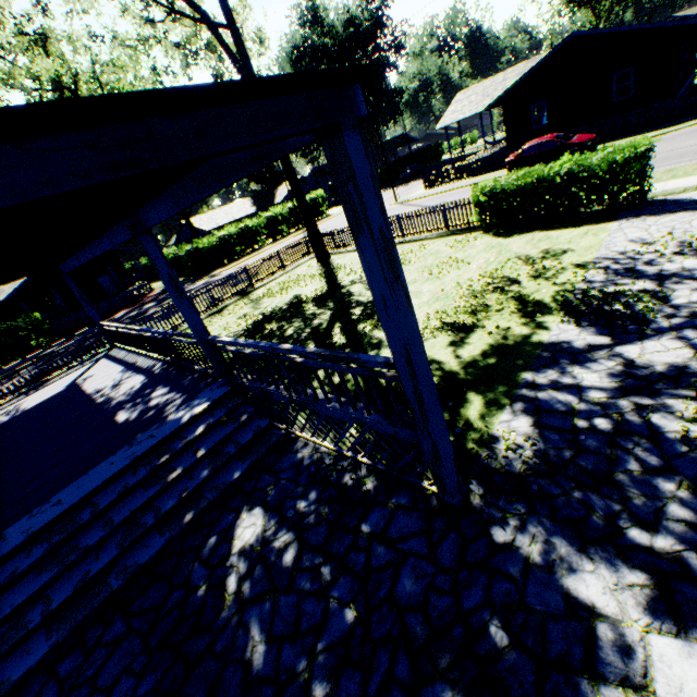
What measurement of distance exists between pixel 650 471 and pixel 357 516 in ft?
11.2

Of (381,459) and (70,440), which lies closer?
(381,459)

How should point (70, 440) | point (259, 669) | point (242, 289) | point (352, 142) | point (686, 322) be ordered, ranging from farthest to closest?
point (242, 289)
point (70, 440)
point (686, 322)
point (259, 669)
point (352, 142)

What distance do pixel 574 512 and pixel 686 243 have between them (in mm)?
7745

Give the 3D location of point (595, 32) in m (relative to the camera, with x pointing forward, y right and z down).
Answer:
(21.92, 15.52, -19.90)

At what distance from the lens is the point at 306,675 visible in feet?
10.8

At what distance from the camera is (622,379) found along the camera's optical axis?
512 cm

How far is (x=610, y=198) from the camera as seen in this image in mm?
11055

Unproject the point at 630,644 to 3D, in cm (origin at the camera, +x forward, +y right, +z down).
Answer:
(277, 224, 235)

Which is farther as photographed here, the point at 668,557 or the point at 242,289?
the point at 242,289

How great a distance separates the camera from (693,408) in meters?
4.31

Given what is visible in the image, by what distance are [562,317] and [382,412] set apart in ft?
16.2

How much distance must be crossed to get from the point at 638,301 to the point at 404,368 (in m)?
6.02

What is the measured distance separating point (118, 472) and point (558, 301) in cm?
904

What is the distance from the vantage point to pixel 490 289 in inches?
368

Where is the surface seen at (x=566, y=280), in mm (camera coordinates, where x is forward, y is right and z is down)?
(8266, 5179, -1614)

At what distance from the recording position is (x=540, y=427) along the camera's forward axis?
16.0 feet

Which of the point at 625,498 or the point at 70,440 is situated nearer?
the point at 625,498

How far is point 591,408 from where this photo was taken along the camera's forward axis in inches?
191

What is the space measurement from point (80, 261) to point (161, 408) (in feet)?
21.1

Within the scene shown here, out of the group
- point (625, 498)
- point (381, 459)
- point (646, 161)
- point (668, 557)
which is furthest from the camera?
point (646, 161)

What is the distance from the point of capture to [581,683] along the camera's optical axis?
268 centimetres

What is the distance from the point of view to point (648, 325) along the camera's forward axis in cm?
591
